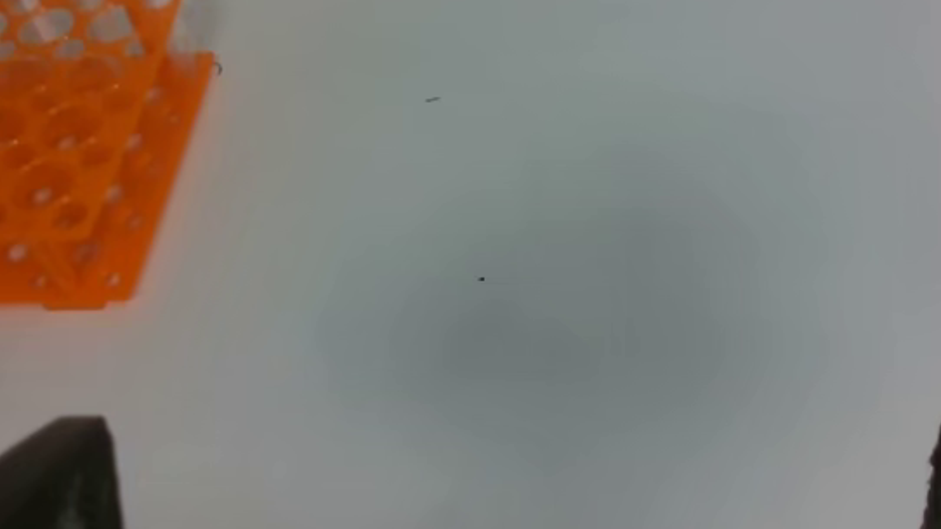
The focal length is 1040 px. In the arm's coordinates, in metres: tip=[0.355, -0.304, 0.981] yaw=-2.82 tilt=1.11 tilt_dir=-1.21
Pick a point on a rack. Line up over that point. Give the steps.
Rack: at (35, 184)
Where the gripper would land: below the image
Error right in the image ≈ -0.218 m
Error up in the image ≈ 0.266 m
Image right, in the arm's axes = (cos(yaw), sin(yaw)) = (cos(-2.82), sin(-2.82)) = (-0.949, -0.316)
Image up, in the arm's axes = (-sin(yaw), cos(yaw)) = (0.316, -0.949)
Move = error right × image right + error up × image up = -0.218 × (-0.949, -0.316) + 0.266 × (0.316, -0.949) = (0.291, -0.184) m
New position = tip + move = (0.355, -0.304) + (0.291, -0.184) = (0.646, -0.488) m
Distance to move = √(0.291² + (-0.184)²) = 0.344 m
Lined up to begin with (within 0.02 m)? 0.344 ≥ 0.02, so no
